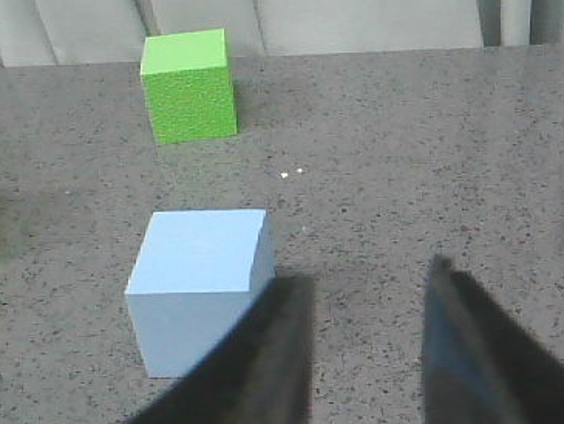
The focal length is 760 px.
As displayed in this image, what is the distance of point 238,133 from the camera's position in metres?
0.585

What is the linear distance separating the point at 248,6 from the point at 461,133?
224 millimetres

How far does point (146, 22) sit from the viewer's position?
67.5 centimetres

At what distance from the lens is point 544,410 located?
0.250ft

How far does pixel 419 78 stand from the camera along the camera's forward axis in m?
0.625

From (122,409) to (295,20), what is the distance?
1.283 ft

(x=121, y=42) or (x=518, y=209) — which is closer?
(x=518, y=209)

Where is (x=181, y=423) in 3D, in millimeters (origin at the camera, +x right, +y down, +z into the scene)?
(-10, 20, 78)

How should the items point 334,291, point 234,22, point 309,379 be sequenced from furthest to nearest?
point 234,22
point 334,291
point 309,379

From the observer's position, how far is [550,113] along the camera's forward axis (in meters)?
0.560

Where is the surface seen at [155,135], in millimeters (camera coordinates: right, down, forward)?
(-96, -59, 592)

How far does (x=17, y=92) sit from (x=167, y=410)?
2.096 feet

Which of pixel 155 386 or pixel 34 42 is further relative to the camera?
pixel 34 42

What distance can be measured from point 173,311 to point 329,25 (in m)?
0.373

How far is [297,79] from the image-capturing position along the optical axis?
643mm

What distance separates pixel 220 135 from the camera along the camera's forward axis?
1.908 feet

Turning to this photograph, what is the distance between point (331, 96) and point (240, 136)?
8.7 cm

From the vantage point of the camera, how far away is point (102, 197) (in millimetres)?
540

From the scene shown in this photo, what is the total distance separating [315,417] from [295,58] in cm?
37.8

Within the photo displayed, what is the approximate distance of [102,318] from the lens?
448 millimetres

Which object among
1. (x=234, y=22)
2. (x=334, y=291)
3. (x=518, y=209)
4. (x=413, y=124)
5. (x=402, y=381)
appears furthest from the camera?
(x=234, y=22)

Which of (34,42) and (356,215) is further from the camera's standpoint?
(34,42)

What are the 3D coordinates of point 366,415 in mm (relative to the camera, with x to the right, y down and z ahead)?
(42, 98, 375)
